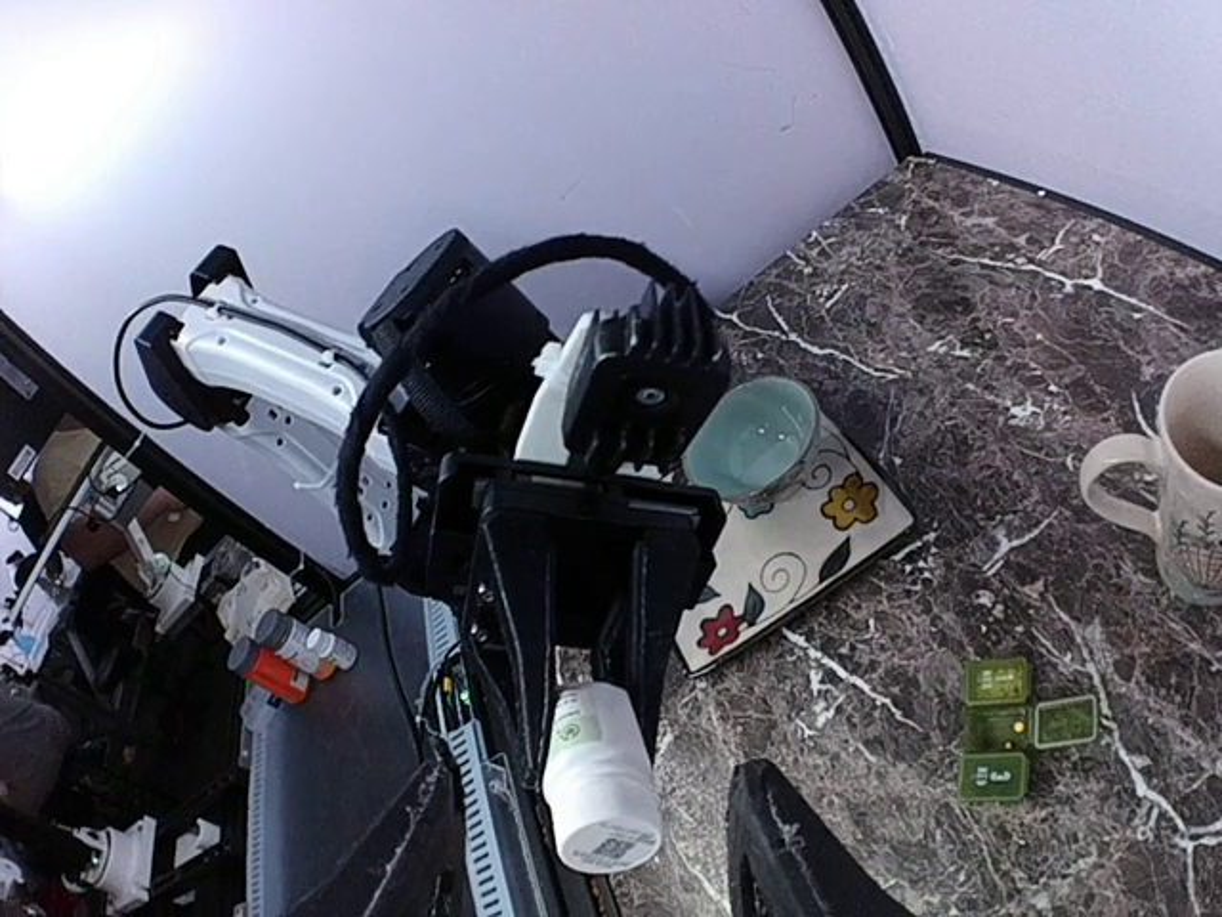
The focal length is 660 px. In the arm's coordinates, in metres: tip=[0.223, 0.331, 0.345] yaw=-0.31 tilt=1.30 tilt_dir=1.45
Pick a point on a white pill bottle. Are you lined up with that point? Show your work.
White pill bottle: at (600, 793)
Where the gripper would land if it went straight down: (914, 898)
Error right in the picture ≈ -0.026 m
Error up in the picture ≈ 0.014 m
Picture right, in the arm's axes = (cos(yaw), sin(yaw)) = (cos(-0.31), sin(-0.31)) = (0.952, -0.305)
Picture up, in the arm's axes = (-sin(yaw), cos(yaw)) = (0.305, 0.952)
Move = error right * picture right + error up * picture up = -0.026 * (0.952, -0.305) + 0.014 * (0.305, 0.952) = (-0.020, 0.021) m
Goal = tip + move = (0.223, 0.331) + (-0.020, 0.021) = (0.203, 0.352) m
Distance to move = sqrt((-0.020)^2 + 0.021^2) = 0.029 m
Lined up (within 0.02 m)? 0.029 >= 0.02, so no
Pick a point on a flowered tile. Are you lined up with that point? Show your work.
Flowered tile: at (787, 553)
Where the gripper would land if it went straight down: (914, 898)
Error right in the picture ≈ -0.036 m
Error up in the picture ≈ 0.271 m
Picture right, in the arm's axes = (cos(yaw), sin(yaw)) = (cos(-0.31), sin(-0.31)) = (0.952, -0.305)
Picture up, in the arm's axes = (-sin(yaw), cos(yaw)) = (0.305, 0.952)
Move = error right * picture right + error up * picture up = -0.036 * (0.952, -0.305) + 0.271 * (0.305, 0.952) = (0.048, 0.269) m
Goal = tip + move = (0.223, 0.331) + (0.048, 0.269) = (0.271, 0.600) m
Distance to move = sqrt(0.048^2 + 0.269^2) = 0.273 m
Lined up (within 0.02 m)? 0.273 >= 0.02, so no
